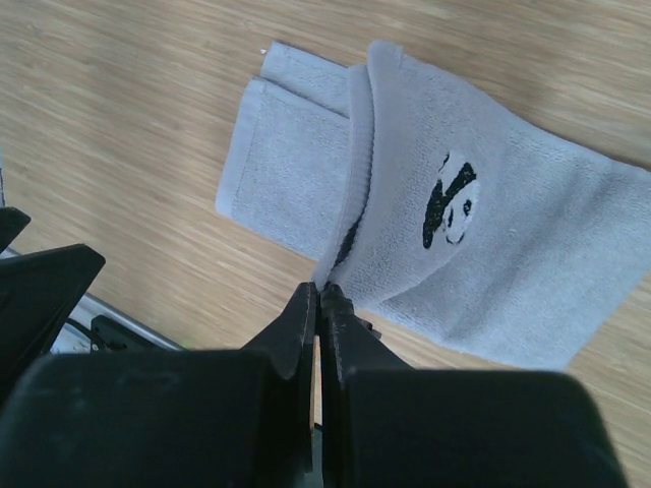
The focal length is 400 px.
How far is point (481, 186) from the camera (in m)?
0.237
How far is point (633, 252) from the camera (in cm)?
23.6
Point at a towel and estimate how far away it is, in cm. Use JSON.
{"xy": [478, 234], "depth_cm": 25.2}
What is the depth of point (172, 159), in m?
0.337
